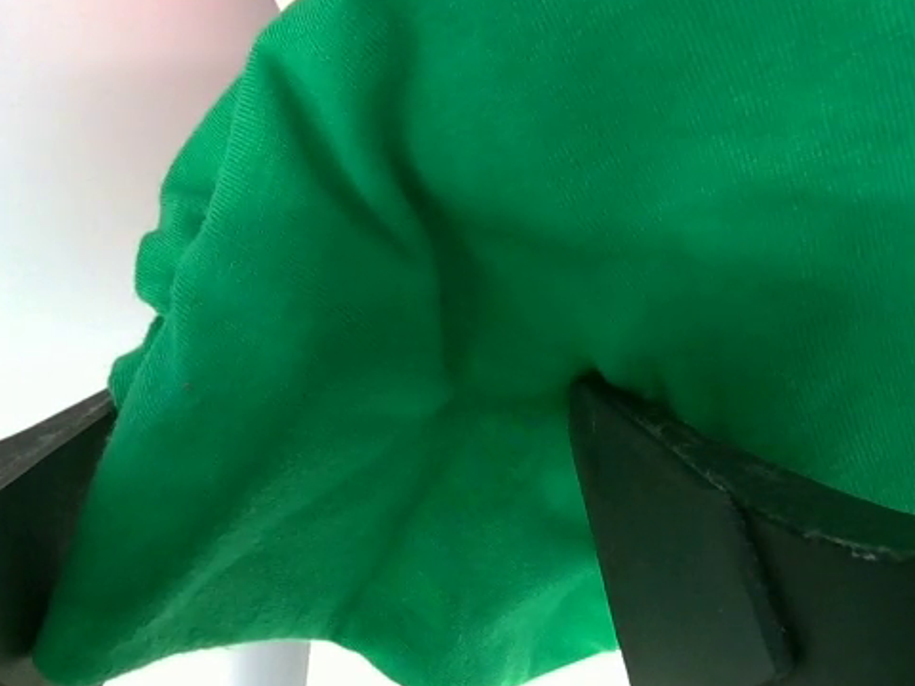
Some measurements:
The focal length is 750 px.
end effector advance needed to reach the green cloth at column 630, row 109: 0.006 m
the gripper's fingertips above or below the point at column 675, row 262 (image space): below
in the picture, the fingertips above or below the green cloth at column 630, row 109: below
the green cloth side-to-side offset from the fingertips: right 0.040 m
